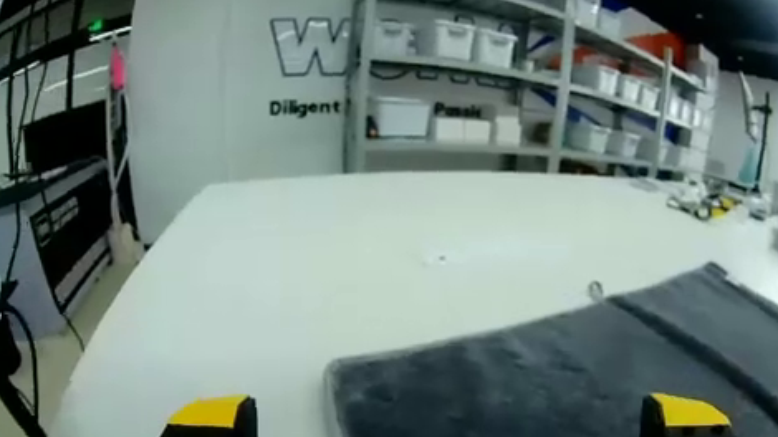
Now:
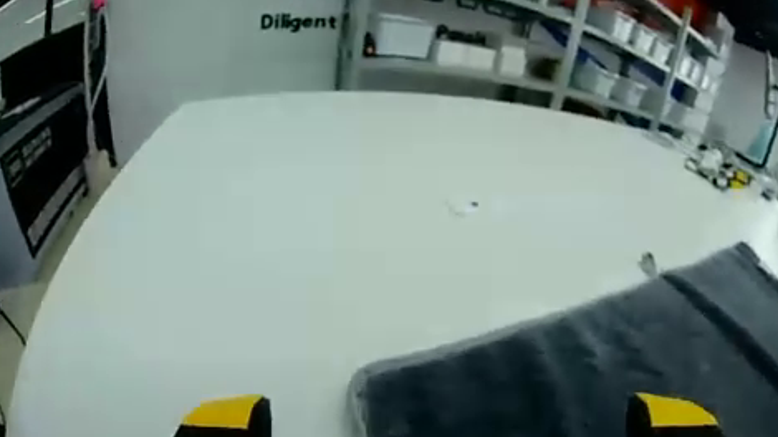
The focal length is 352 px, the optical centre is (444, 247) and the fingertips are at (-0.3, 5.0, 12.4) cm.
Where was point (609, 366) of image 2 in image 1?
[535, 365]
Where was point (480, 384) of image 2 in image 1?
[427, 378]
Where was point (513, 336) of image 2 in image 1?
[453, 344]
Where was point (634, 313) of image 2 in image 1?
[568, 327]
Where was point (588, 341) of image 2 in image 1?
[516, 348]
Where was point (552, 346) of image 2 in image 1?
[485, 351]
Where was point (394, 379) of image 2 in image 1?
[359, 371]
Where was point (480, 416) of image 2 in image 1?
[427, 402]
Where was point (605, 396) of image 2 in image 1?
[526, 384]
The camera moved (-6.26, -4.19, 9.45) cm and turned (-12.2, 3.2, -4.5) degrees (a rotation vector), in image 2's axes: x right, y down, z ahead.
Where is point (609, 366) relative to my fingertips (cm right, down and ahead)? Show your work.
Match in image 1: (535, 365)
Lens distortion: too large to triangulate
Depth ≈ 22.7 cm
Right of the camera ≈ 12.1 cm
Down from the camera ≈ 8.8 cm
From the fingertips = (right, down, depth) - fingertips = (12.1, 8.8, 22.7) - (-0.3, 5.0, 12.4) = (12.4, 3.8, 10.3) cm
Between the fingers? no
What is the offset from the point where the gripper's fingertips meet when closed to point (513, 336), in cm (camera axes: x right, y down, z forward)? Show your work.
Match in image 1: (453, 344)
Lens distortion: small
Corrected for the turn = (453, 344) rotated by (12.2, -3.2, 4.5) degrees = (429, 266)
Disparity in x = 429 - 513 = -84 px
Pixels from centre = 429 - 444 = -15 px
Depth = (focal length * move right - pixels from centre * move ahead) / disparity = (352 * (-6.26) - (-15) * 9.45) / (-84) = (-2203.52 - (-141.75)) / (-84) = -2061.77 / (-84) = 24.5 cm
Right of the camera ≈ 5.0 cm
Down from the camera ≈ 6.5 cm
From the fingertips = (right, down, depth) - fingertips = (5.0, 6.5, 24.5) - (-0.3, 5.0, 12.4) = (5.3, 1.5, 12.1) cm
Between the fingers? no
